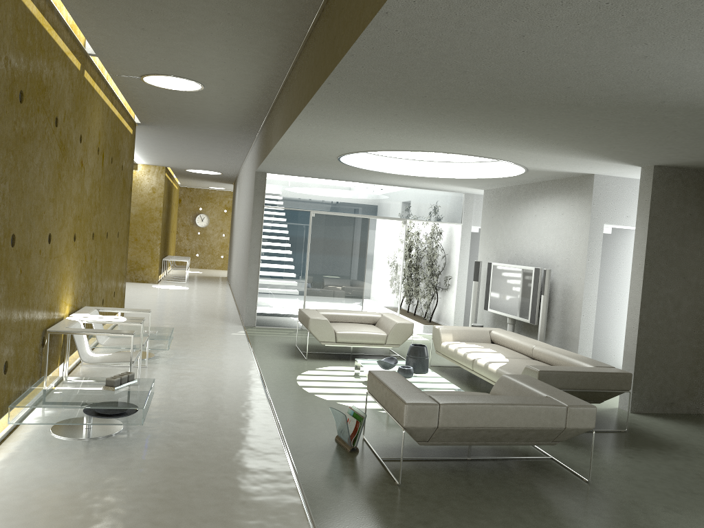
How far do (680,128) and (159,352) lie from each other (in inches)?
250

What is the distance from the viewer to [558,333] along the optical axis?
319 inches

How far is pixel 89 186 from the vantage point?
6751mm

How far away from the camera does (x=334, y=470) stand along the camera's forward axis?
14.2ft

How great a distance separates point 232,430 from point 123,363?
2.70 metres

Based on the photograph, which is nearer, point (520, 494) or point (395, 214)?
point (520, 494)

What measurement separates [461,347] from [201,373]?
3137 mm

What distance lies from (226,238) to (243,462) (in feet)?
70.7

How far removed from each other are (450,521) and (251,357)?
4758 millimetres

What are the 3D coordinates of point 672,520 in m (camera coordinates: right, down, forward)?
(2.07, 1.65, 3.94)

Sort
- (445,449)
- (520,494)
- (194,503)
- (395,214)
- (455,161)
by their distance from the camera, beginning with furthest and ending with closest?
(395,214) → (455,161) → (445,449) → (520,494) → (194,503)

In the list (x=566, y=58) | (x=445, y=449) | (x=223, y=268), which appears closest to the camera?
(x=566, y=58)

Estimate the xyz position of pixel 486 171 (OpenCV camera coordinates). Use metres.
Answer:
(1.95, -1.34, 8.84)

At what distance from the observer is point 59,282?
18.7 ft

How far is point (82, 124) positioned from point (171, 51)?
4.15ft

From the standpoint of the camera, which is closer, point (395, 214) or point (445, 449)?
point (445, 449)

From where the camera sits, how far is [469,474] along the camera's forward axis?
445 cm

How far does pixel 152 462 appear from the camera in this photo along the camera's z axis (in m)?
4.22

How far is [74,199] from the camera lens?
20.0ft

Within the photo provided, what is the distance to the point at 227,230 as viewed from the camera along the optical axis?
2527 centimetres

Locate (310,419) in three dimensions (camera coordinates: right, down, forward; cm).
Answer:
(-38, 140, 551)

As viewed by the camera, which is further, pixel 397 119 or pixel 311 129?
pixel 311 129

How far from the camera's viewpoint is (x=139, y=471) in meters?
4.05
